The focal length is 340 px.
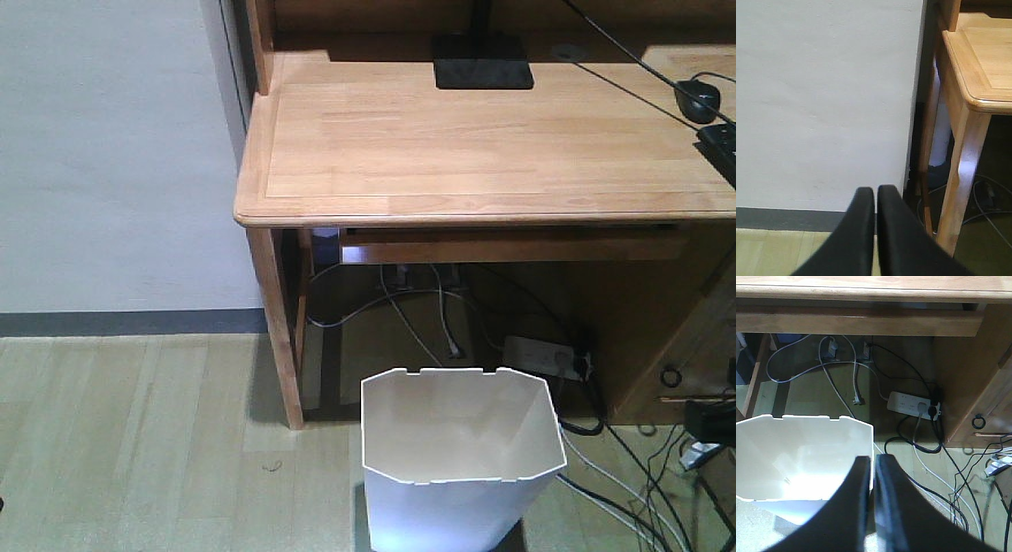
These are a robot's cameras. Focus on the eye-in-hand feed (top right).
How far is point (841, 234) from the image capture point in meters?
0.086

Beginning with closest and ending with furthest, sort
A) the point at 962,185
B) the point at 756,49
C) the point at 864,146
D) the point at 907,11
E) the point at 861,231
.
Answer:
the point at 861,231 < the point at 962,185 < the point at 907,11 < the point at 756,49 < the point at 864,146

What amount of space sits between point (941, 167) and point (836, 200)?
0.482 meters

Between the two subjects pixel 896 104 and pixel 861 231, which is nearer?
pixel 861 231

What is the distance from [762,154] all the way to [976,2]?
2.446 feet

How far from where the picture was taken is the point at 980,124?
57.1cm

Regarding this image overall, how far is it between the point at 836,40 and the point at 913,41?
178 mm

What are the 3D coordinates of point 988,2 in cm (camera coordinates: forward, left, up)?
(92.5, -31.5, 37.4)

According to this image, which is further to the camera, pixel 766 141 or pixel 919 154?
pixel 919 154

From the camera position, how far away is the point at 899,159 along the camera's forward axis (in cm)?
99.6

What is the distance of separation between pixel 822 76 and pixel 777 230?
0.630 metres

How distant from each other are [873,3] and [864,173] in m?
0.503

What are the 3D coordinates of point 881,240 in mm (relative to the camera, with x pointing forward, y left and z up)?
(98, -2, -29)

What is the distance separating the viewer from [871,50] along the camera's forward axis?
0.789 metres

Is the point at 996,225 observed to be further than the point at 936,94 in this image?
Yes

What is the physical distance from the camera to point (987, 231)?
1.254m

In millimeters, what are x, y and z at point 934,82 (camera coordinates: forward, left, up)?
(1032, -185, 170)

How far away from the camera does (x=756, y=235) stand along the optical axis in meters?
1.174

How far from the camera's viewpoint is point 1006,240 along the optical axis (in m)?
1.228

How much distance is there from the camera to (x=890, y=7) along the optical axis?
2.387 ft

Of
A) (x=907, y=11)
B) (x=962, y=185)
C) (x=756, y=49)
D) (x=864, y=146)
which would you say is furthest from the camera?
(x=864, y=146)

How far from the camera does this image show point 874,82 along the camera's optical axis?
33.12 inches

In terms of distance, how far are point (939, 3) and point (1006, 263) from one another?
2.832 ft
